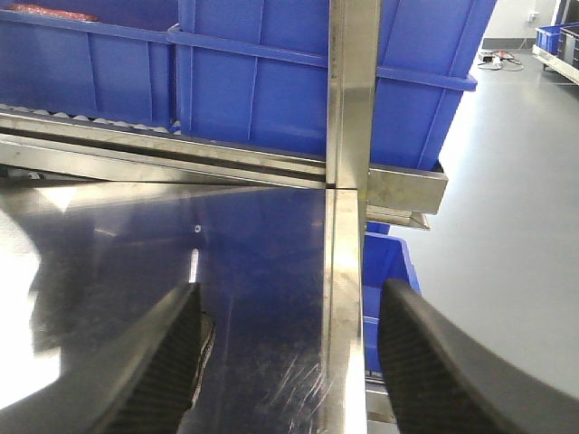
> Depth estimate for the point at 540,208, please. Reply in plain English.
Around 81.9 inches.
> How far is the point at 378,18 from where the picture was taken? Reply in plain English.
The depth is 22.3 inches.
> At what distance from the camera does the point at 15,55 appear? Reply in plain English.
Approximately 30.4 inches.
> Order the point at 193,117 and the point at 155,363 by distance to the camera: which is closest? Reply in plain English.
It's the point at 155,363.
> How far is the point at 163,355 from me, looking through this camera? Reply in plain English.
Looks like 3.4 inches.
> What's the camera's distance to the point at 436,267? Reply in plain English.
Approximately 68.6 inches.
